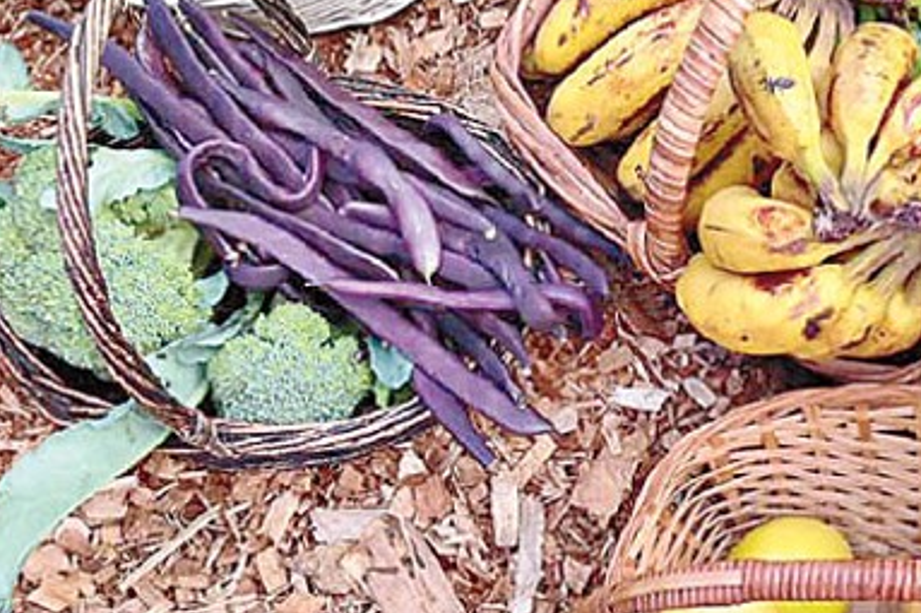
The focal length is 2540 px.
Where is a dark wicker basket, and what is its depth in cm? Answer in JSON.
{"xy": [92, 287], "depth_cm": 125.6}
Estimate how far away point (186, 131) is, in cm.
142.0
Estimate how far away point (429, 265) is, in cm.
140.6
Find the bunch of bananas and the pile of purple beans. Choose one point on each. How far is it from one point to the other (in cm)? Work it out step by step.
Bunch of bananas: at (850, 205), depth ≈ 134.9 cm
Pile of purple beans: at (364, 210), depth ≈ 142.7 cm
Offset across the image ≈ 26.8 cm
Depth offset = 142.7 − 134.9 = 7.8 cm
Total distance = √(offset across the image² + depth offset²) = √(26.8² + 7.8²) = 27.9 cm
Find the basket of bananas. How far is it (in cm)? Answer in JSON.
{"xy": [797, 106], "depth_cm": 134.9}
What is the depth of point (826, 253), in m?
1.344
